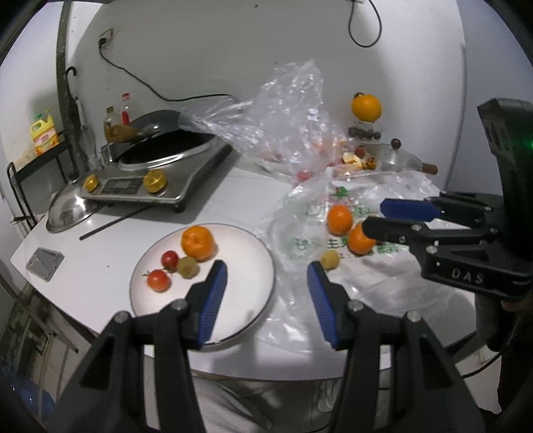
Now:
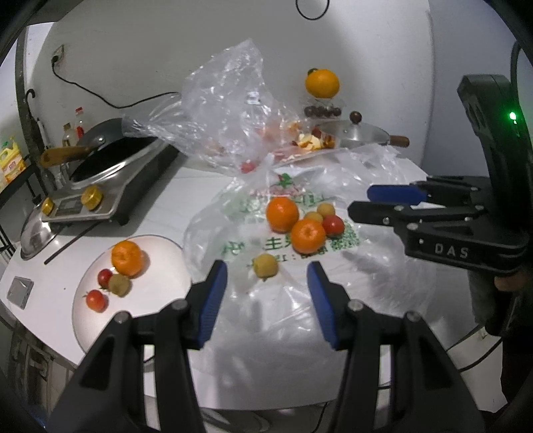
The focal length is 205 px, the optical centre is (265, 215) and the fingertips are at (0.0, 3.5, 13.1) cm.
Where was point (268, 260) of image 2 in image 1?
[333, 255]
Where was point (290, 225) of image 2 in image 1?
[346, 230]
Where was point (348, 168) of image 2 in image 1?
[393, 188]
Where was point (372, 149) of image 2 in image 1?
[412, 175]
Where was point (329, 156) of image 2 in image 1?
[379, 177]
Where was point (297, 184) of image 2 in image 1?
[352, 197]
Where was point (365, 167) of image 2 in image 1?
[406, 189]
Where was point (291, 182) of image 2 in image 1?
[346, 194]
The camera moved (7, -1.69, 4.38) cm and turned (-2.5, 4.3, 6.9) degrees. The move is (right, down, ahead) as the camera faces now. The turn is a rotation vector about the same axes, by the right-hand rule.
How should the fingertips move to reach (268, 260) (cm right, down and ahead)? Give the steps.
Same point in image 1: (333, 255)
Lens distortion: too large to triangulate
Estimated depth: about 21.2 cm
Right of the camera = (x - centre x) * depth / focal length = (268 - 265) * 21.2 / 205 = 0.3 cm
Down from the camera = (y - centre y) * depth / focal length = (260 - 215) * 21.2 / 205 = 4.7 cm
Offset = (right, down, depth) - fingertips = (0.3, 4.7, 21.2) - (0.0, 3.5, 13.1) = (0.3, 1.2, 8.1) cm
Between the fingers? no
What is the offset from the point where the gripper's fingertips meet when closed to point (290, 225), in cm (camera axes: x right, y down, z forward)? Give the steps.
Same point in image 1: (346, 230)
Lens distortion: too large to triangulate
Estimated depth: about 25.8 cm
Right of the camera = (x - centre x) * depth / focal length = (290 - 265) * 25.8 / 205 = 3.1 cm
Down from the camera = (y - centre y) * depth / focal length = (225 - 215) * 25.8 / 205 = 1.3 cm
Offset = (right, down, depth) - fingertips = (3.1, 1.3, 25.8) - (0.0, 3.5, 13.1) = (3.1, -2.2, 12.7) cm
Between the fingers? no
